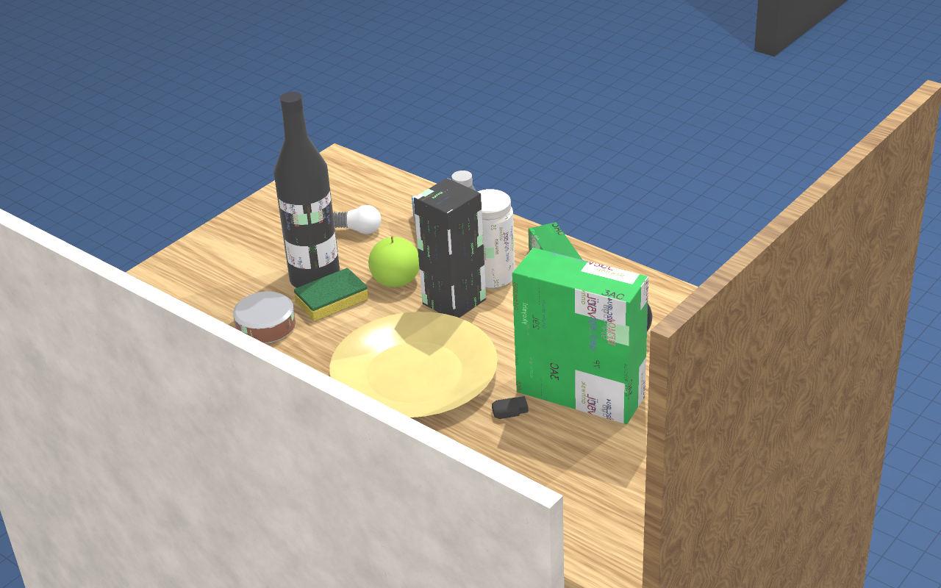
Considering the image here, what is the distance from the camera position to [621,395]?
1873 millimetres

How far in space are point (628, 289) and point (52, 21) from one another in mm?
3073

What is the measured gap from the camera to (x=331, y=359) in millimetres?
2001

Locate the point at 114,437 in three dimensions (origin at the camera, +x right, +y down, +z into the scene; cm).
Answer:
(-44.0, 17.7, 182.3)

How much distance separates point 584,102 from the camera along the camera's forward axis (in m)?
3.850

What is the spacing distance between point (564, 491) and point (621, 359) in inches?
7.04

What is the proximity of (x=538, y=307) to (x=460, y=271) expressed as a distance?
22.8cm

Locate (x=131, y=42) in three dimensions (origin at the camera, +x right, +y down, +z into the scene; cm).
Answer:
(-97.9, -72.6, 426.1)

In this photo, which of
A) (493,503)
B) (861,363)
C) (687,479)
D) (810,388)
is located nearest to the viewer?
(493,503)

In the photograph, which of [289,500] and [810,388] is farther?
[810,388]

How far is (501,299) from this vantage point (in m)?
2.128

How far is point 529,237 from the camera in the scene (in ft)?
7.237

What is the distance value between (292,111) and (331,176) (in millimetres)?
411

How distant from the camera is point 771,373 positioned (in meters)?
1.613

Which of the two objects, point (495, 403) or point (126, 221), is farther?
point (126, 221)

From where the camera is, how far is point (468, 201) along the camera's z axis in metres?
2.008

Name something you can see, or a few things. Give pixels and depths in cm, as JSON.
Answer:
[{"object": "can", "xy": [265, 316], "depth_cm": 206.3}, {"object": "plate", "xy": [416, 361], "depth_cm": 201.4}]

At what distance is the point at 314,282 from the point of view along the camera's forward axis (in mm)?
2140
